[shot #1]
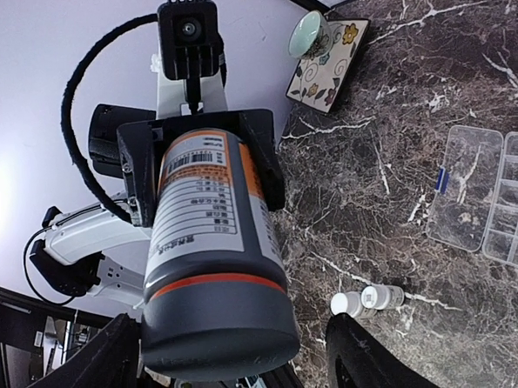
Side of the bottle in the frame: right.
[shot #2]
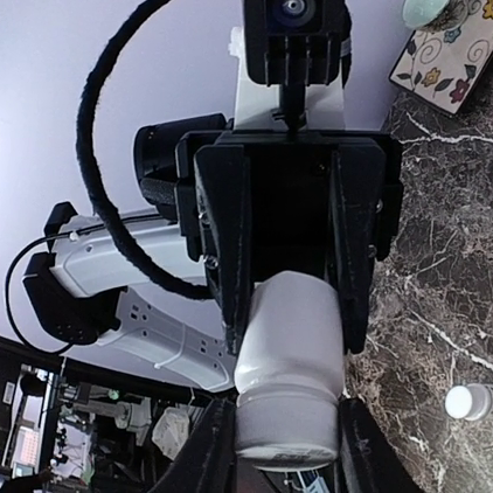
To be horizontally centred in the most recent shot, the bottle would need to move left.
